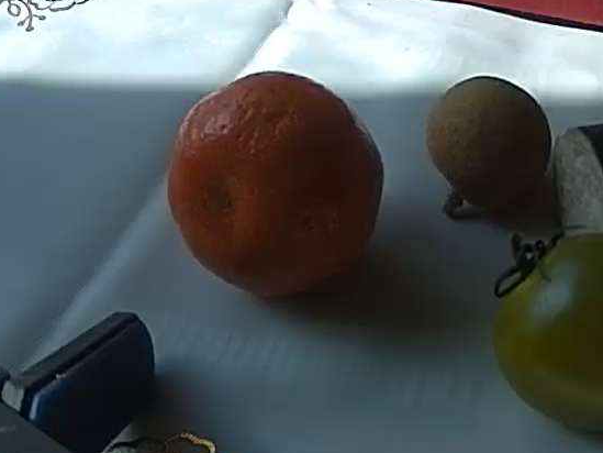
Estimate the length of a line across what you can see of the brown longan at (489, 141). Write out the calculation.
Actual size ≈ 3.2 cm
Edges: (489, 76), (489, 220)
Size in the image = 220 - 76 = 144 px
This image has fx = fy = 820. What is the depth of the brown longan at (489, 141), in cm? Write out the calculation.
Depth = focal length × actual size / size in the image = 820 × 3.2 / 144 = 18.2 cm
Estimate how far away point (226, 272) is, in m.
0.154
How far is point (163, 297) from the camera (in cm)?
16.5
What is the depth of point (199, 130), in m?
0.154
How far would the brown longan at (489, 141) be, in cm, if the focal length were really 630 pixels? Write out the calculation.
Depth = focal length × actual size / size in the image = 630 × 3.2 / 144 = 14.0 cm
